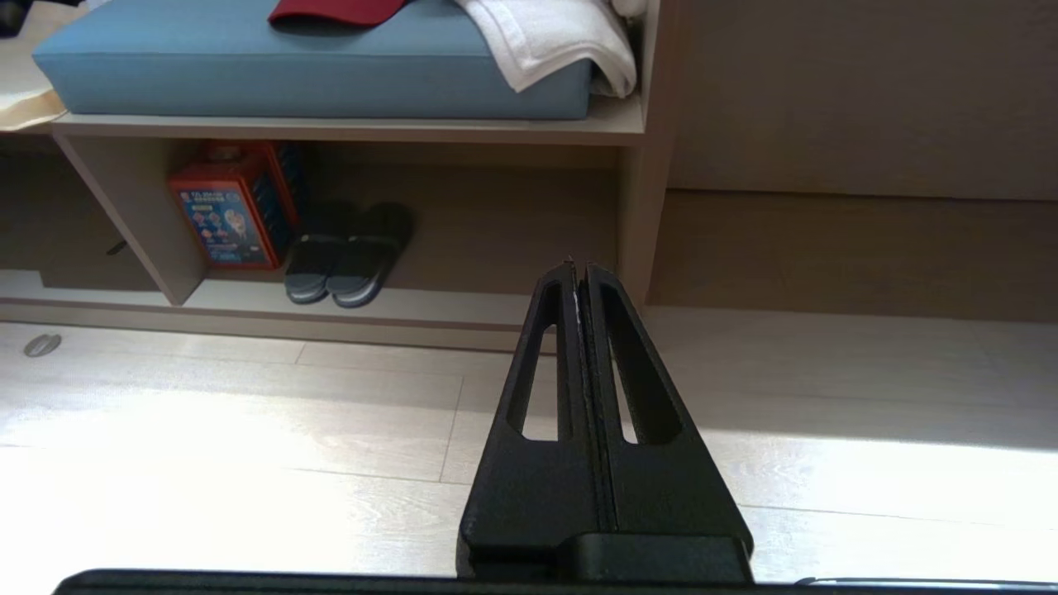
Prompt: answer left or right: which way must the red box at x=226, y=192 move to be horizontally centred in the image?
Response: Right

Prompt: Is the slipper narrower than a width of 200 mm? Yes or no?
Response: Yes

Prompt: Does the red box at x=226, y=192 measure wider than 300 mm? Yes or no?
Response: No

